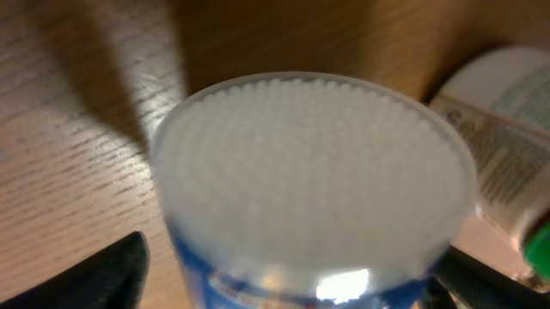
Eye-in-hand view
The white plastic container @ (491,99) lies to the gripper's right.
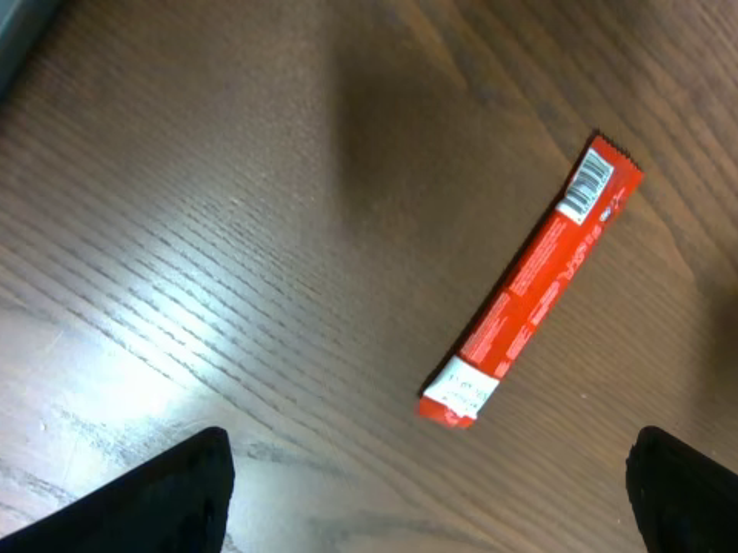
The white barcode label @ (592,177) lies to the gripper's right.
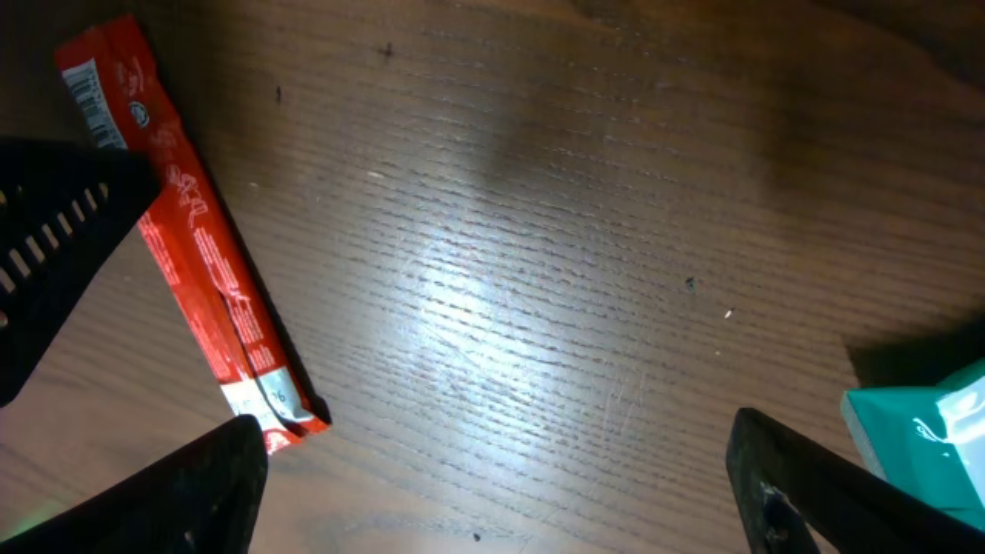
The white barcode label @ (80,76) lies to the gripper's left.
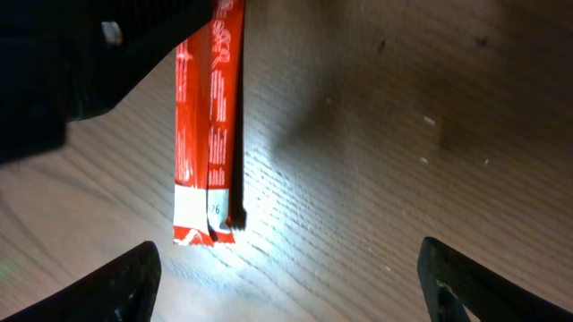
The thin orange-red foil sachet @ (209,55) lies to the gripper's left.
